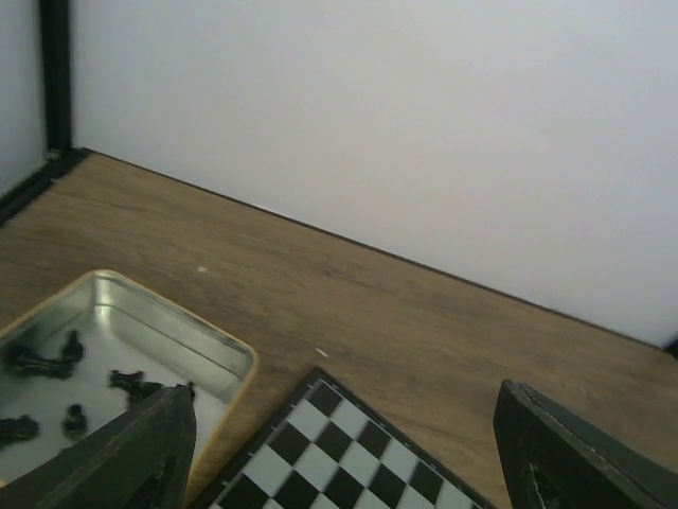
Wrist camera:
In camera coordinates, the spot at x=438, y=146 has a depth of 0.612 m.
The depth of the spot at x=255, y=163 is 0.639 m.
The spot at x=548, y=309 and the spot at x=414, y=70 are 0.525 m apart.
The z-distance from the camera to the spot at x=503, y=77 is 0.549 m.
